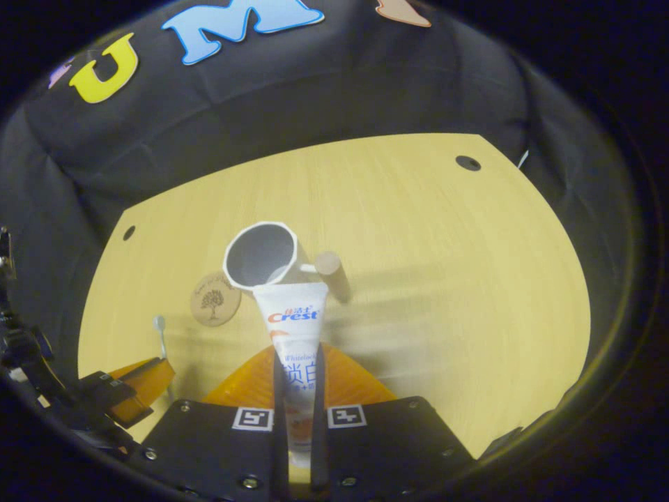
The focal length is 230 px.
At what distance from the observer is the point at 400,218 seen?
0.32 metres

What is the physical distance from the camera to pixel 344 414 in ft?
0.21

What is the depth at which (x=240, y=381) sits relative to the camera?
0.09m

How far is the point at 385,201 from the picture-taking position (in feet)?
1.14

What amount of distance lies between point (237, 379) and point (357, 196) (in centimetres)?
33.8

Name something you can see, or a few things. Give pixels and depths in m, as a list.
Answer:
- toothpaste (293,328): 0.127 m

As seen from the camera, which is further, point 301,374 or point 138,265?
point 138,265

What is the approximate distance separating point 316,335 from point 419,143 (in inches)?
19.81

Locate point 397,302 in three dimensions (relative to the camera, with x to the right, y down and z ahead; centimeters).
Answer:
(7.7, 6.8, 25.4)

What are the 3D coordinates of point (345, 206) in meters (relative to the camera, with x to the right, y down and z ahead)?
(0.020, -0.081, 0.355)

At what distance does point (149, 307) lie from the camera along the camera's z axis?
28.8cm

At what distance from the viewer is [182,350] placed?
0.793 feet

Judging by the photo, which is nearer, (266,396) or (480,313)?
(266,396)

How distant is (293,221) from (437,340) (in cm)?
28.7

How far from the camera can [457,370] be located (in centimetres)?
19.1

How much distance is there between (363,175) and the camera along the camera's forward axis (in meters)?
0.40

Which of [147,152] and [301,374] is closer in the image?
[301,374]

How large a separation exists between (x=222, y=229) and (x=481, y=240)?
431 millimetres
